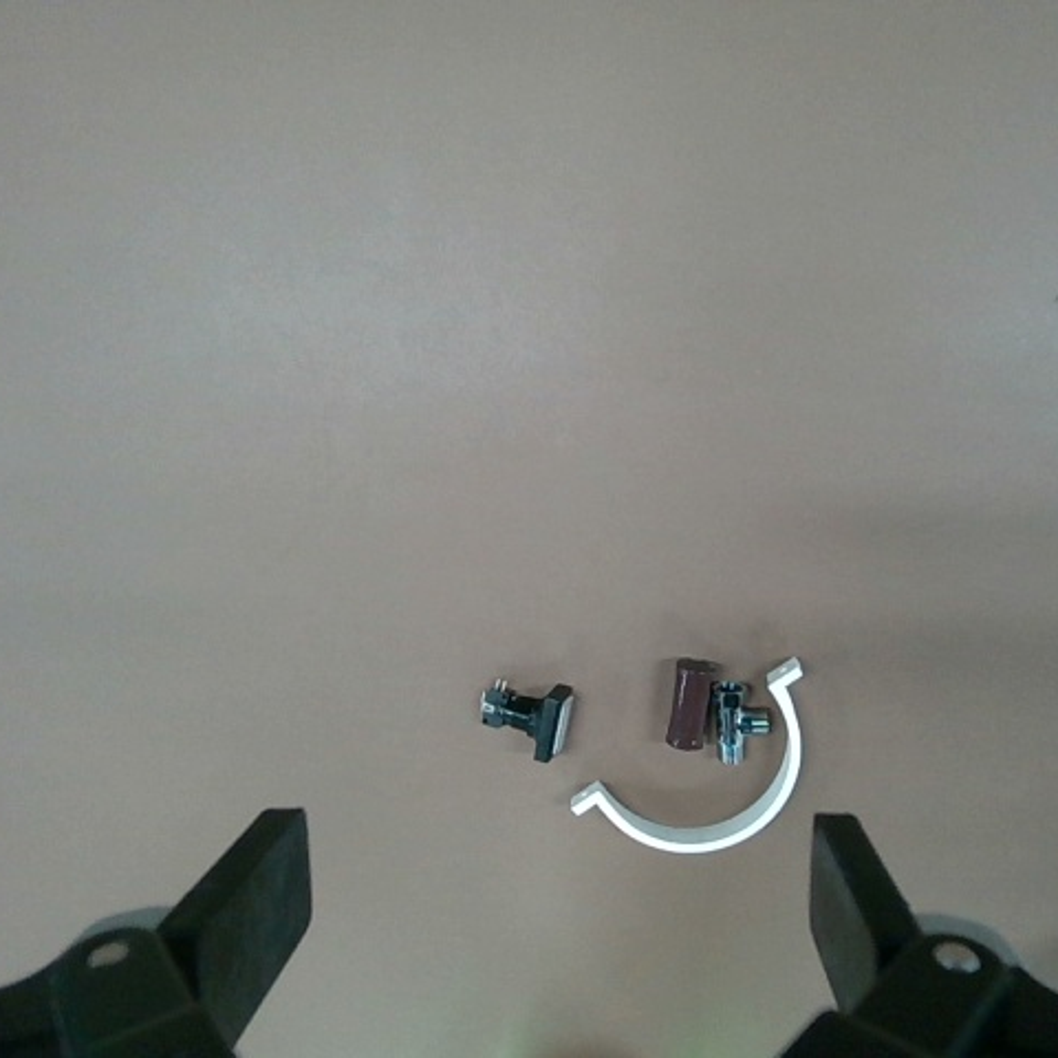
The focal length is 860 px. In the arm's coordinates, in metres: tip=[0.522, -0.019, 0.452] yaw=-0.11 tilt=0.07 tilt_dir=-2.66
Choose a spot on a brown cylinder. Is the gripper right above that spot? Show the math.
Brown cylinder: pixel (691, 673)
Going straight down, the gripper lands at: (635, 545)
Gap right in the image ≈ 0.039 m
Gap up in the image ≈ -0.089 m
Image right, in the arm's axes = (cos(yaw), sin(yaw)) = (cos(-0.11), sin(-0.11)) = (0.994, -0.110)
Image up, in the arm's axes = (-sin(yaw), cos(yaw)) = (0.110, 0.994)
Move = gap right * image right + gap up * image up = 0.039 * (0.994, -0.110) + (-0.089) * (0.110, 0.994) = (0.029, -0.093) m
Goal = tip + move = (0.522, -0.019) + (0.029, -0.093) = (0.551, -0.112) m
Distance to move = sqrt(0.029^2 + (-0.093)^2) = 0.097 m
Lined up (within 0.02 m)? 0.097 >= 0.02, so no
